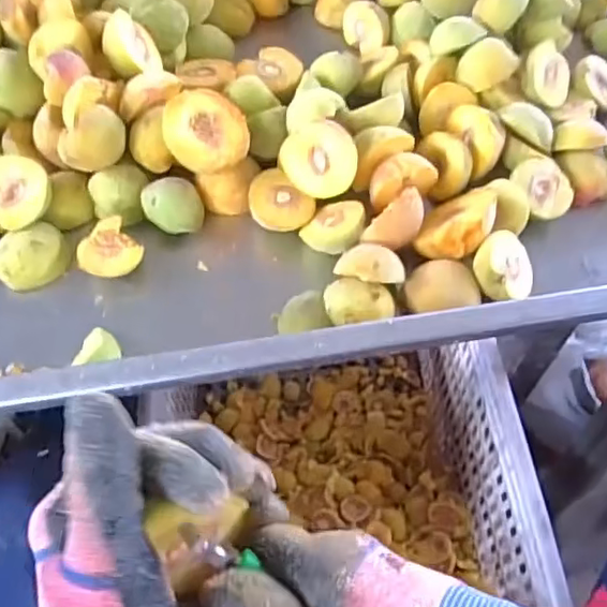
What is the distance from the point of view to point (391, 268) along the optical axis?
1.642 feet

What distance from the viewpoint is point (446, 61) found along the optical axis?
628 mm

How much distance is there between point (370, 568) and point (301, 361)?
0.219 metres

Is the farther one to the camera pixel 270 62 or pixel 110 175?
pixel 270 62

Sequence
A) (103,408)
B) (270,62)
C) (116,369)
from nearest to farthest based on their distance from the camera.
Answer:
1. (103,408)
2. (116,369)
3. (270,62)

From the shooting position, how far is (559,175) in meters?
0.572

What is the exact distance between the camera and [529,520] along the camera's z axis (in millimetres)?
573

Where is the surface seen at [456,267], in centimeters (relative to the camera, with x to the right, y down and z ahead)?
(12.1, -2.8, 51.2)

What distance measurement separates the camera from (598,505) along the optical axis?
719 millimetres

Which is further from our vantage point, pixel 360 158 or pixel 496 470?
pixel 496 470

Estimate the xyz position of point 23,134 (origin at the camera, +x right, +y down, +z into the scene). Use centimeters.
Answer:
(-25.2, -15.2, 58.3)

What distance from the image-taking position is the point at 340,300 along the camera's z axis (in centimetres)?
49.7

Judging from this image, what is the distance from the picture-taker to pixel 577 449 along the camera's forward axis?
638 mm

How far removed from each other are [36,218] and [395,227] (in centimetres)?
29.6

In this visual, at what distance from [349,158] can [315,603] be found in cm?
38.5

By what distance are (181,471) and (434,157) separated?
16.87 inches

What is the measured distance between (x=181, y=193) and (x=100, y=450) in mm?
364

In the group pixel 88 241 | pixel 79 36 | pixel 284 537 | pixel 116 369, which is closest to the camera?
pixel 284 537

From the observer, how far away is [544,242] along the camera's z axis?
60.0 centimetres

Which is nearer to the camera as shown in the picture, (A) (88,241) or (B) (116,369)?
(B) (116,369)

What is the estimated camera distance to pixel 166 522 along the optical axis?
24.0cm

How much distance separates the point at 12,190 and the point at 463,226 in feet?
1.210

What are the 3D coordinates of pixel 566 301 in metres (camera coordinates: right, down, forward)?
(0.190, -0.001, 0.468)
